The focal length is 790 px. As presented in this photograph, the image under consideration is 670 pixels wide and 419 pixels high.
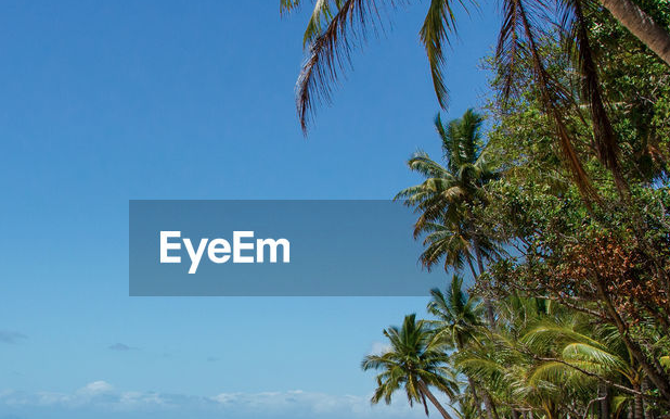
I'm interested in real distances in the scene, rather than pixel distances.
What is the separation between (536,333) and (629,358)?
1671 millimetres

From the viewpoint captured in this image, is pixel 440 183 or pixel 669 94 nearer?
pixel 669 94

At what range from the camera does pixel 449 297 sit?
1332 inches

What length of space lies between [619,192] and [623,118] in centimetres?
149

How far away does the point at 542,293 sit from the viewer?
12555 millimetres

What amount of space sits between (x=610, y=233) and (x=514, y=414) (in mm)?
18233

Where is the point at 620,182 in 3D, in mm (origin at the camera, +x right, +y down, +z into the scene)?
(3224, -291, 8882)

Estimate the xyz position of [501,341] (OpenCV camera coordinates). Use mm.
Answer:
(3494, 2774, 16357)

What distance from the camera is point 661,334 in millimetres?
12618

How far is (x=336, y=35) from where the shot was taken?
8.01 metres

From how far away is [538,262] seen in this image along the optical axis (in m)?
12.6

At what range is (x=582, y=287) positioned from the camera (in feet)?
39.2

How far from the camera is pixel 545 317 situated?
1646 cm

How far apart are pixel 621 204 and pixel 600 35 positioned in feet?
7.49

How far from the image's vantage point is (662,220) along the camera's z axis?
1052cm

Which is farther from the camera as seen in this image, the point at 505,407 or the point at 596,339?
the point at 505,407

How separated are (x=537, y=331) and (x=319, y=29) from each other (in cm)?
836

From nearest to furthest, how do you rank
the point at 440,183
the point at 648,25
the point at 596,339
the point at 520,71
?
the point at 648,25, the point at 520,71, the point at 596,339, the point at 440,183

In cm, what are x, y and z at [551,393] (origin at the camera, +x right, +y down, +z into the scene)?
(470, 400, 1689)

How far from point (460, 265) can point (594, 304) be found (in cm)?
1932

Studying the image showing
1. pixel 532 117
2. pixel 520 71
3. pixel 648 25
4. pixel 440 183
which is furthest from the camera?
pixel 440 183

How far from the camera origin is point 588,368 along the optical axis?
1410 centimetres
